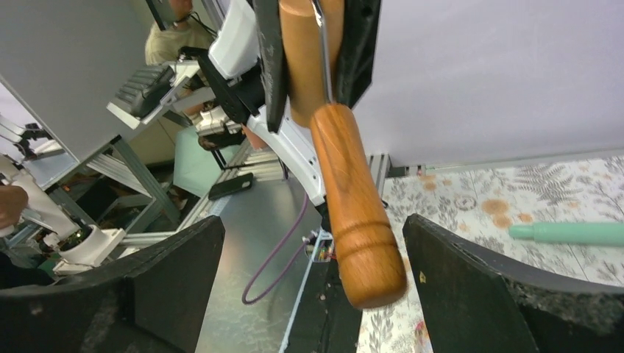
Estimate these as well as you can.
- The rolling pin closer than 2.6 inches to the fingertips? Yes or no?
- yes
